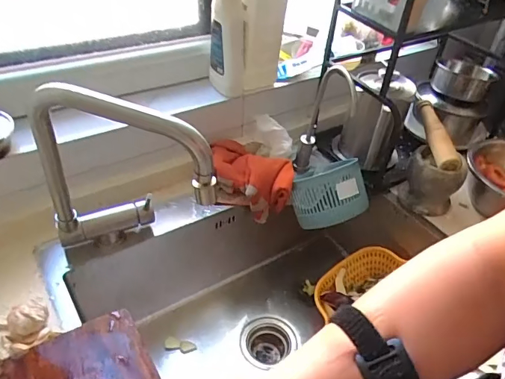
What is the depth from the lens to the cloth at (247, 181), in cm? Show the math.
Edge pixels: (211, 145), (287, 203)
Physical span across the line of sight ~ 18.6 cm
Span in pixels = sqrt((287 - 211)**2 + (203 - 145)**2) = 96 px
Focal length ~ 430 px
Depth = focal length * physical span / span in pixels = 430 * 18.6 / 96 = 83.3 cm
